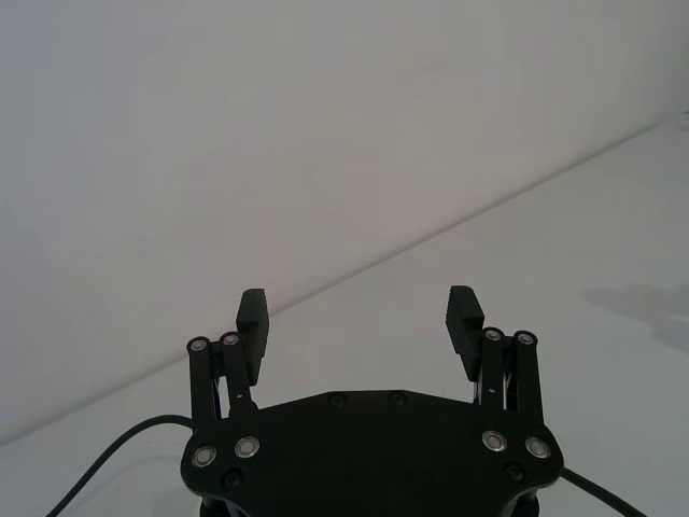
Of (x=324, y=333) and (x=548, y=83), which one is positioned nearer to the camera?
(x=324, y=333)

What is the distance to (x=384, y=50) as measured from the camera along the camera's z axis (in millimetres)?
409

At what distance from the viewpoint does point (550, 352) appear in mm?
378

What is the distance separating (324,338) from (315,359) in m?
0.029

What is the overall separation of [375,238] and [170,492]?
315 mm

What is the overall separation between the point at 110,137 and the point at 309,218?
0.622 ft

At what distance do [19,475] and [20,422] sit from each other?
42 millimetres

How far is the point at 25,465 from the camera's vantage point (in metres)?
0.360

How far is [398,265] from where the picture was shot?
52.0 centimetres

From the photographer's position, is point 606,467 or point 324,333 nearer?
point 606,467

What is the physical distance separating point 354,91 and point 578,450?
35.4 cm

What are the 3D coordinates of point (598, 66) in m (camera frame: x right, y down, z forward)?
(0.355, -0.271, 0.585)

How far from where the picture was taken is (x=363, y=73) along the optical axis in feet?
1.335

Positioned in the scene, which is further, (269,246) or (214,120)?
(269,246)

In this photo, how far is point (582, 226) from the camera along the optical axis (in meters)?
0.560

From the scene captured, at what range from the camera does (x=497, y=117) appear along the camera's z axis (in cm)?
52.4

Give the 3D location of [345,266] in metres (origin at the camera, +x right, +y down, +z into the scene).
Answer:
(0.002, 0.007, 0.487)

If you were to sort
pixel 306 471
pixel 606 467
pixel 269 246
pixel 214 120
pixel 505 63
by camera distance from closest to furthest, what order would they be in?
pixel 306 471 → pixel 606 467 → pixel 214 120 → pixel 269 246 → pixel 505 63

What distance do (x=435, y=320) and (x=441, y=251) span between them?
0.131 metres

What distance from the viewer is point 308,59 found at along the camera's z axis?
0.375 m

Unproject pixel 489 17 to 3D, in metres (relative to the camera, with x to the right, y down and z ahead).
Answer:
(0.160, -0.266, 0.460)

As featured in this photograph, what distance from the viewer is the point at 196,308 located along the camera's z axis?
0.404m

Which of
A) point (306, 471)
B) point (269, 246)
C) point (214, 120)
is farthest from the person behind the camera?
point (269, 246)
